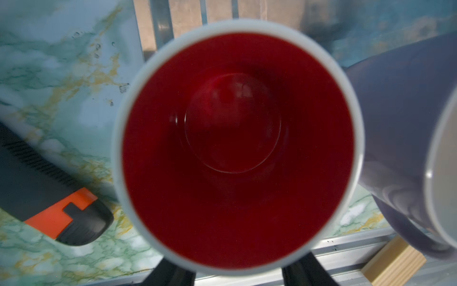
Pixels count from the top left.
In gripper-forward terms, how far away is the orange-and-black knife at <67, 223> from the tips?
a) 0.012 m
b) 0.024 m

a

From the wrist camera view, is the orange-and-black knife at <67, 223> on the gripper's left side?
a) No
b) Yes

b

